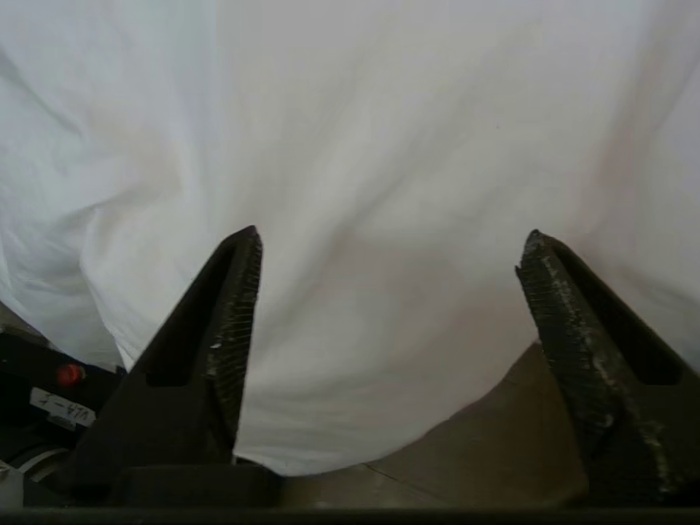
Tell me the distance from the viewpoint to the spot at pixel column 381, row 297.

Approximately 22.2 centimeters.

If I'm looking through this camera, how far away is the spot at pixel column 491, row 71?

Approximately 18.6 centimeters.

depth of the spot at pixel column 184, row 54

Approximately 20.9 centimeters.

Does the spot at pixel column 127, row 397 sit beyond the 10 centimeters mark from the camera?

No.

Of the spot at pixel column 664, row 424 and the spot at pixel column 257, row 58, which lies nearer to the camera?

The spot at pixel column 664, row 424.

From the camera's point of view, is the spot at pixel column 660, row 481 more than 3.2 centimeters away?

Yes.

